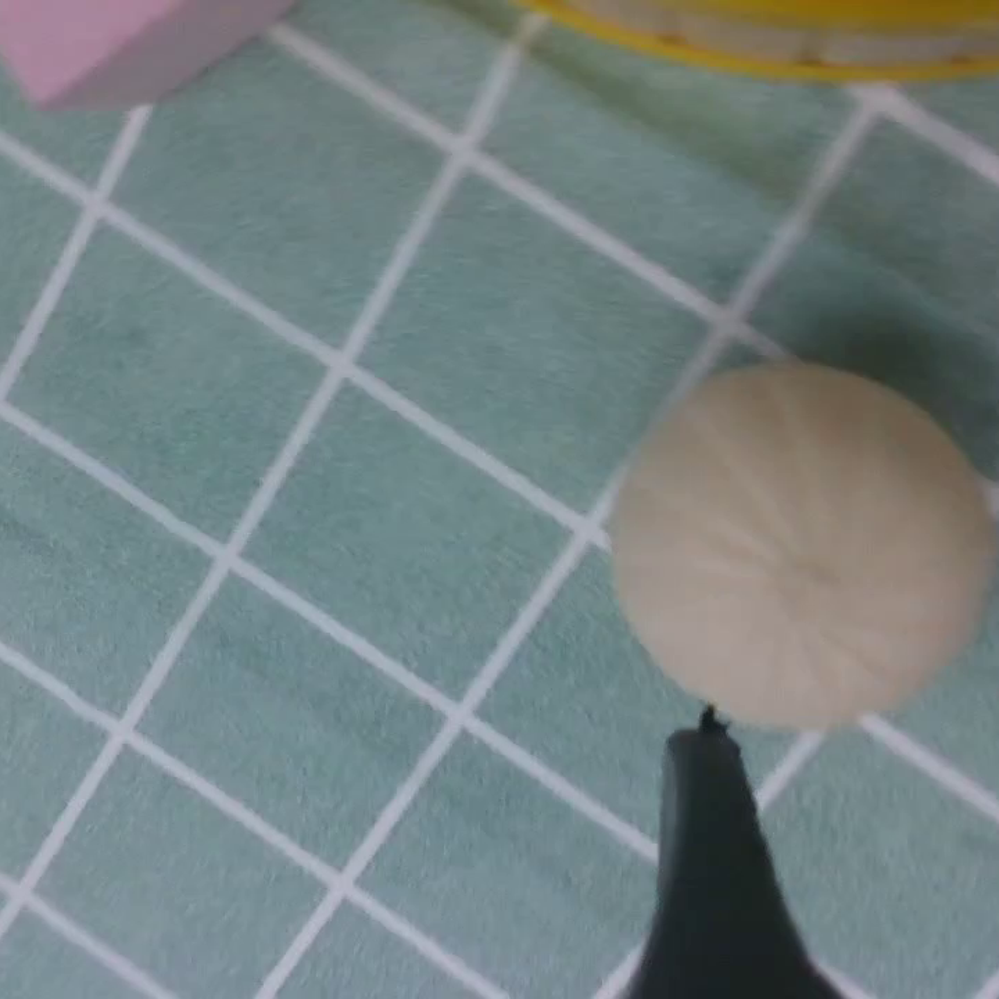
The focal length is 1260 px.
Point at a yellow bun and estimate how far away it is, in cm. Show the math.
Position in the image: (804, 543)
Edges: (675, 411), (925, 683)
Span in the image = sqrt((925 - 675)^2 + (683 - 411)^2) = 369 px
Physical span ≈ 4.9 cm
Distance from the camera = focal length * physical span / span in the image = 1260 * 4.9 / 369 = 16.7 cm
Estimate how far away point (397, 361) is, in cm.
20.9
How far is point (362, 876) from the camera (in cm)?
22.8
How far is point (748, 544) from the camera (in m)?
0.166
